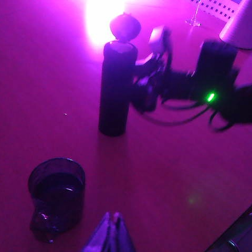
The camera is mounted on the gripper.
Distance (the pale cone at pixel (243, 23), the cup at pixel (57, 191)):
98.6 cm.
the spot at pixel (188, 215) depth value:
43.2 cm.
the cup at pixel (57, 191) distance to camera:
40.9 cm.
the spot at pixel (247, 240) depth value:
126.3 cm.
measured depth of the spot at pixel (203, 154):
54.8 cm.
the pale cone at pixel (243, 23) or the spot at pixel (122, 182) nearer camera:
The spot at pixel (122, 182).
